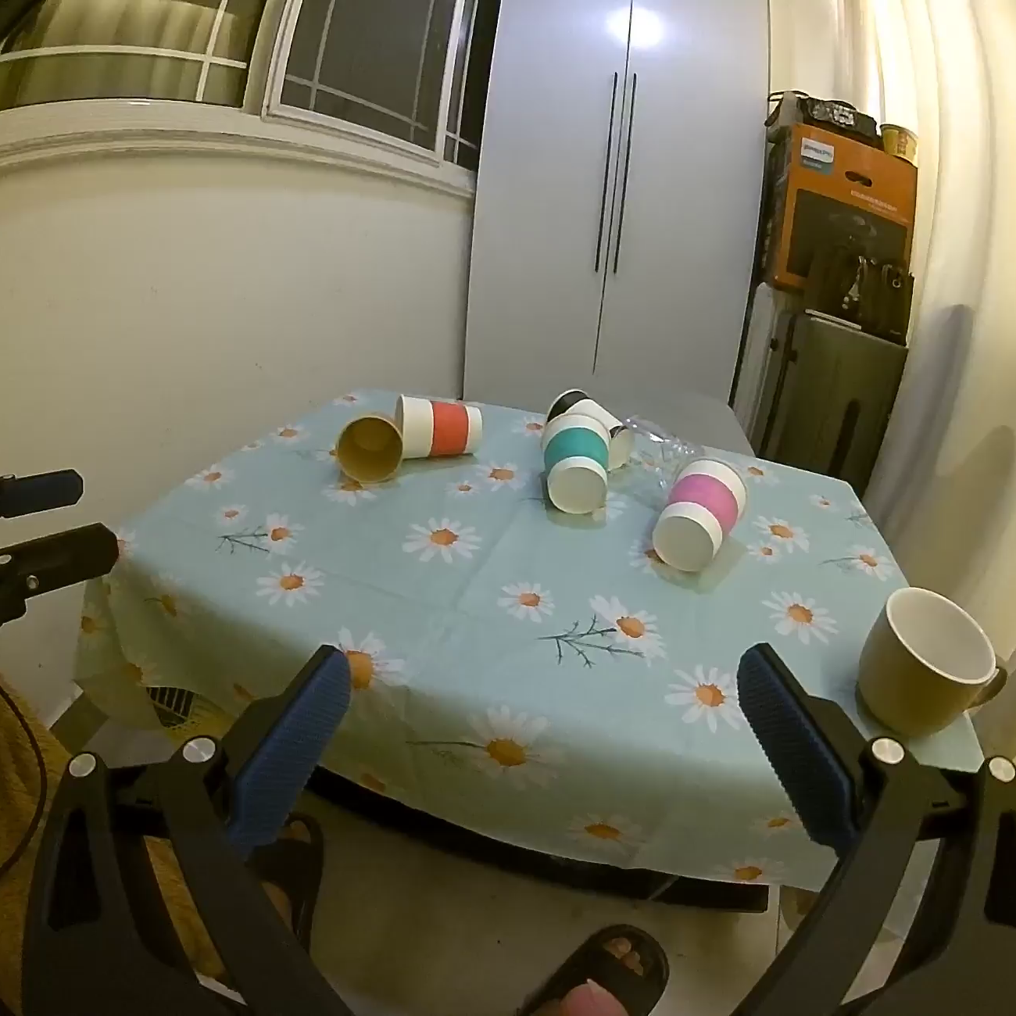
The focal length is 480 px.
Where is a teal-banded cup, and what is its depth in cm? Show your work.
Position in the image: (574, 438)
Endpoints: (544, 463), (608, 463)
Apparent size = 608 - 544 = 64 px
Actual size ≈ 6.0 cm
Depth = focal length * actual size / apparent size = 480 * 6.0 / 64 = 45.0 cm
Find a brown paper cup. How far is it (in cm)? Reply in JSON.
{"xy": [370, 442], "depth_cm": 46.5}
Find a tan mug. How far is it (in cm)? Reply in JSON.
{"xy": [935, 689], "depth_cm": 19.7}
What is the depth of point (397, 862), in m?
0.479
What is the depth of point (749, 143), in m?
1.110
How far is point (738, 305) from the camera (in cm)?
141.2
